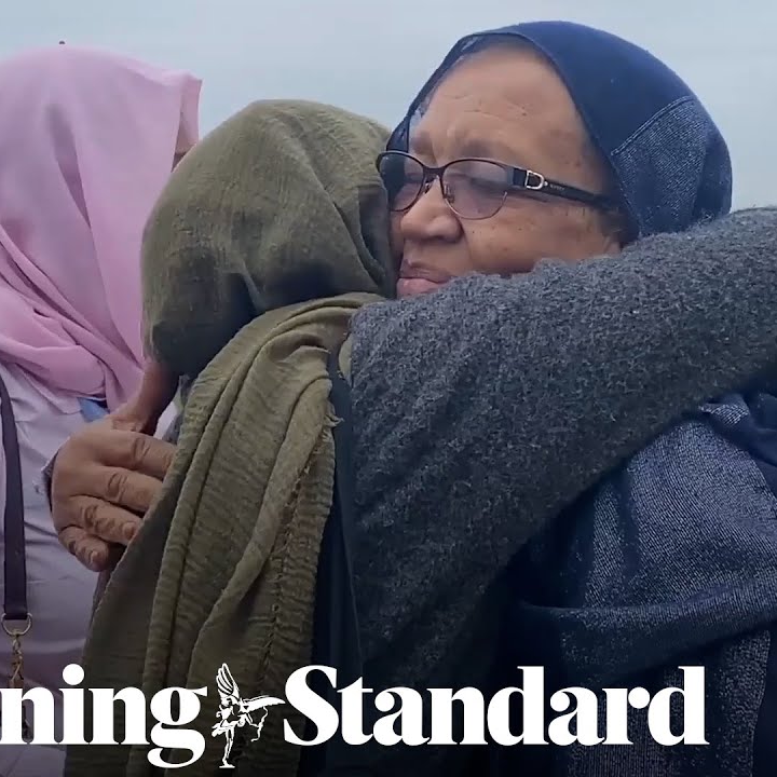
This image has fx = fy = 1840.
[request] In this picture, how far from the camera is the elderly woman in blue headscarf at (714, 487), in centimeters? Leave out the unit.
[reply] 114.0
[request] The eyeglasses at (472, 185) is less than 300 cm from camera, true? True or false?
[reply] True
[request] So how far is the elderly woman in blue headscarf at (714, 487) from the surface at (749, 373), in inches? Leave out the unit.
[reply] 3.3
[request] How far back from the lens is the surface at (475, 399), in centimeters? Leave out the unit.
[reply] 112.4
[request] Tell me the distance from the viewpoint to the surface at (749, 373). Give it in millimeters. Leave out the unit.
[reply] 1176
